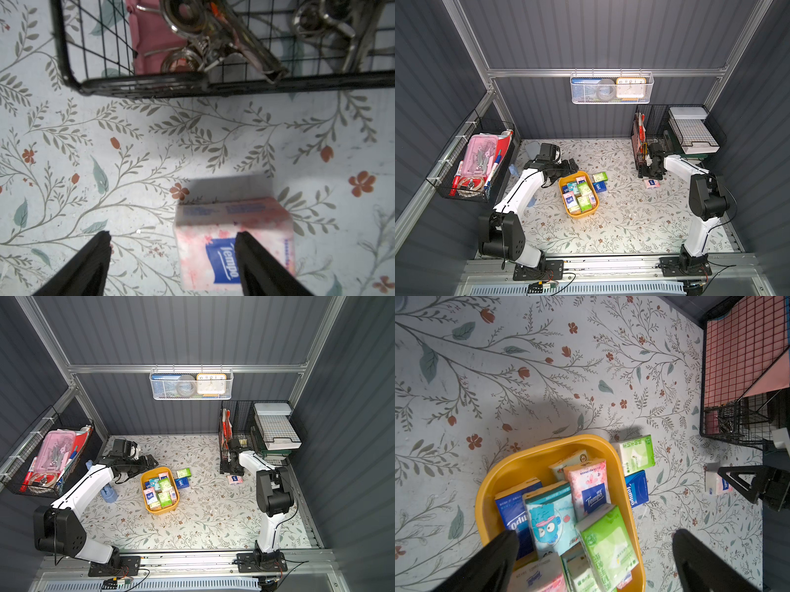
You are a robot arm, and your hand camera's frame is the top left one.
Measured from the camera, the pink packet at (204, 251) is 12 cm away.
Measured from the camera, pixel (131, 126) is 13 cm away.
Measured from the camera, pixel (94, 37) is 12 cm away.
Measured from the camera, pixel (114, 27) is 12 cm away.
